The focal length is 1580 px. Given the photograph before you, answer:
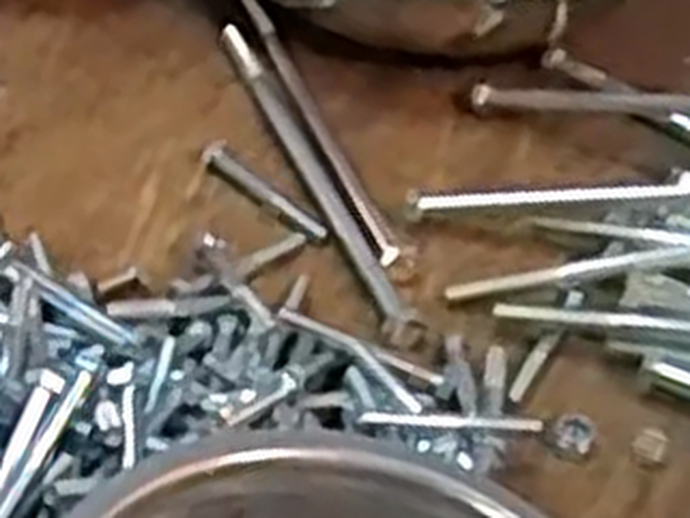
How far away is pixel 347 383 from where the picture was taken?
1.932ft

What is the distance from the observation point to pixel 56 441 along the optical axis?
493mm

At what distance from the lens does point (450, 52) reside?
0.781 m

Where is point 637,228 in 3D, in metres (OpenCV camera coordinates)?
(0.121, -0.013, 0.685)

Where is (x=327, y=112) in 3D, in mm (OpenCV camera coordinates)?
(-9, -69, 754)

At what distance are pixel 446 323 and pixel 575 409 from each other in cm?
5.9

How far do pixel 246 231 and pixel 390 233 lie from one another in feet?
0.203

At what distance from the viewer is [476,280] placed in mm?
667

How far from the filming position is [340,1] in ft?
2.598

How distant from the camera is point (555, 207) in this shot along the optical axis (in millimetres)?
699

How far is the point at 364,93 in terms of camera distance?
30.47 inches

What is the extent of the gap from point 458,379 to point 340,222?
0.104 metres

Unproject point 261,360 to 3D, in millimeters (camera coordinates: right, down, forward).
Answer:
(-32, 38, 594)

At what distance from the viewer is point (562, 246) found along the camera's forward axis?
69.0 centimetres

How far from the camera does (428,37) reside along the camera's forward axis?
0.778m
